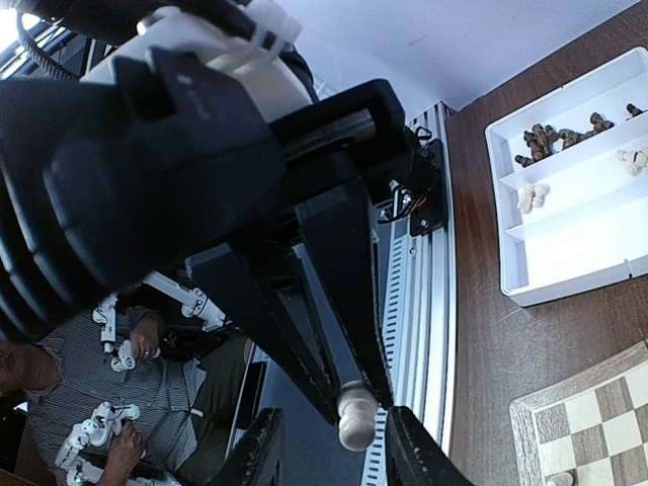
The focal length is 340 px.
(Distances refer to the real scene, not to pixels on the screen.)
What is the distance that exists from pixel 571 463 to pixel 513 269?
212 mm

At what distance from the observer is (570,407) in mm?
222

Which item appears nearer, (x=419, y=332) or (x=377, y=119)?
(x=377, y=119)

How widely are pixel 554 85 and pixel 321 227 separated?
53.4 cm

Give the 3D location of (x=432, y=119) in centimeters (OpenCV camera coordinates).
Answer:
(21.0, -24.4, 64.8)

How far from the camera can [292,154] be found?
0.101 m

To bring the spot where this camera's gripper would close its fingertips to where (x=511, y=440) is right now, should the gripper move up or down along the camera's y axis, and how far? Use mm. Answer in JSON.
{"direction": "down", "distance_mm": 144}

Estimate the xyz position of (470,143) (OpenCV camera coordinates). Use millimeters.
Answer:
(238, -164, 532)

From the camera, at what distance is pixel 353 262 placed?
0.318 feet

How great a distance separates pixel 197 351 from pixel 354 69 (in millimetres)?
1027

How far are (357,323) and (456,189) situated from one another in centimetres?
46.4

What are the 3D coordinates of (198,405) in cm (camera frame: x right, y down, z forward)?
(-38.6, 48.8, 89.0)

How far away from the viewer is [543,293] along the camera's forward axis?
29.8 cm

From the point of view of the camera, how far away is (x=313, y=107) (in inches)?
3.78

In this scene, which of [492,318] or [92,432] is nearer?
[492,318]

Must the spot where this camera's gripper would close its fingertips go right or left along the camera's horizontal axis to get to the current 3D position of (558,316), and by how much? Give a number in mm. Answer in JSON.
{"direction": "right", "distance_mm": 235}

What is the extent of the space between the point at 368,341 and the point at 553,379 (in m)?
0.284

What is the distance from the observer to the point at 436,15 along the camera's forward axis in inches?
18.91

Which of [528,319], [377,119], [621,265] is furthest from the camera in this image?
[528,319]

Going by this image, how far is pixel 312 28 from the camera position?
56.8cm

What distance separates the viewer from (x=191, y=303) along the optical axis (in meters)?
1.003

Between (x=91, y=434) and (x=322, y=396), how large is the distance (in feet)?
2.946

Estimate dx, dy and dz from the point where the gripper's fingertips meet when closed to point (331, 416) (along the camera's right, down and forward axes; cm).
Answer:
(-0.1, 0.8, 1.9)

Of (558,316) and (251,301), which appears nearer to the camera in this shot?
(251,301)

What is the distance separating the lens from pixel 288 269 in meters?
0.134

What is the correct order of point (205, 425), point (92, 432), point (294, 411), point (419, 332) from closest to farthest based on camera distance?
1. point (419, 332)
2. point (294, 411)
3. point (92, 432)
4. point (205, 425)

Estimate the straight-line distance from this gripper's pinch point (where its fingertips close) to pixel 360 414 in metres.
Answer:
0.009
